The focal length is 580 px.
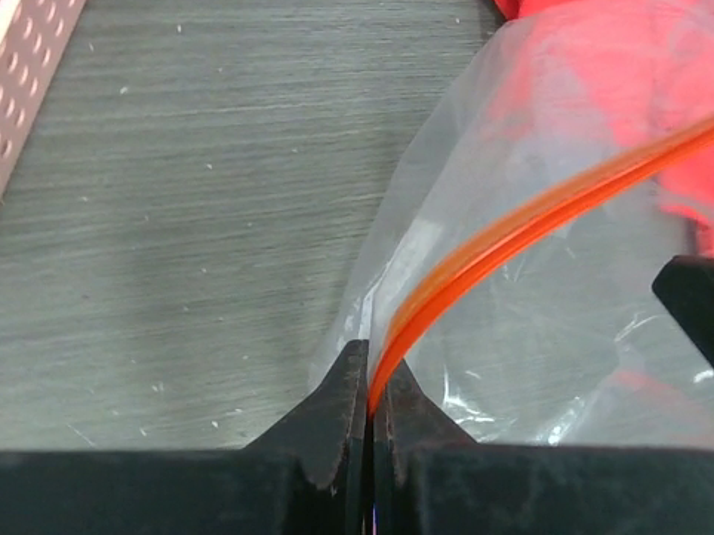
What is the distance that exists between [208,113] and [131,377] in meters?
0.14

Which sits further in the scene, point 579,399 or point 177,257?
point 579,399

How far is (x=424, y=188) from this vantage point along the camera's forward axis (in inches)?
12.88

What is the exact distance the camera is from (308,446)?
0.269ft

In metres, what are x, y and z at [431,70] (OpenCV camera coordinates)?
(0.042, -0.111, 0.330)

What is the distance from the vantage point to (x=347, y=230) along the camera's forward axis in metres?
0.32

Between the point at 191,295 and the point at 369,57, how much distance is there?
0.524 feet

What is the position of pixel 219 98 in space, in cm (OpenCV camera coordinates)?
(-7.0, -8.6, 30.3)

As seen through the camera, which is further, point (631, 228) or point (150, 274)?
point (631, 228)

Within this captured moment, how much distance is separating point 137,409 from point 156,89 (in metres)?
0.16

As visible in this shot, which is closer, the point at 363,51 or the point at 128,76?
the point at 128,76

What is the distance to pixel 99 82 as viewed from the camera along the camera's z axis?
290 mm

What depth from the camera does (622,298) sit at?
1.180ft

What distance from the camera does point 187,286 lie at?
29.5 centimetres

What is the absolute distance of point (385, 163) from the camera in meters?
0.32

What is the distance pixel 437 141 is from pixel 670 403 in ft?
0.77

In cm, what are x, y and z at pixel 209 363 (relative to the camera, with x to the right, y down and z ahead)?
(-7.5, 4.9, 29.6)

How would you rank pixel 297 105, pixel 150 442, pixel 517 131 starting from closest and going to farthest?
1. pixel 150 442
2. pixel 297 105
3. pixel 517 131

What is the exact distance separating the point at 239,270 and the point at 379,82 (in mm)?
128

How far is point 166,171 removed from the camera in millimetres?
295

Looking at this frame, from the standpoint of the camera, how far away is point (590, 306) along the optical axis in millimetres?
355

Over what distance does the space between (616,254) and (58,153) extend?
0.32 metres

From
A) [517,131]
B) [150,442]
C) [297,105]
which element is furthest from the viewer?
[517,131]
